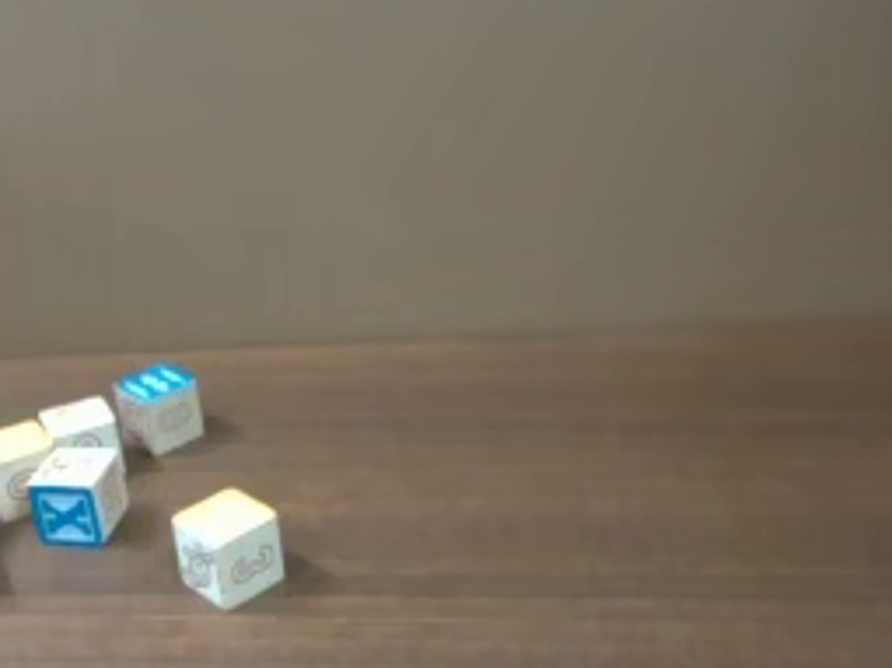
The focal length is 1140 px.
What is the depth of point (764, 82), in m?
0.555
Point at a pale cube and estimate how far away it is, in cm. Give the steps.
Pixel: (78, 484)
Opposite edges: (29, 498), (127, 498)
Span in the image = 127 − 29 = 98 px
Physical span ≈ 3.9 cm
Distance = focal length × physical span / span in the image = 1140 × 3.9 / 98 = 45.4 cm
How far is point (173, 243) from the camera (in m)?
0.624
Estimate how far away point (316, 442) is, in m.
0.532
